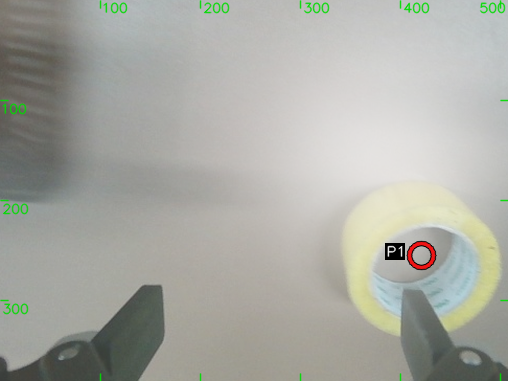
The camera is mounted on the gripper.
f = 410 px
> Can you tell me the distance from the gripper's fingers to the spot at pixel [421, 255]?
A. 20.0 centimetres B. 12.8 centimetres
A.
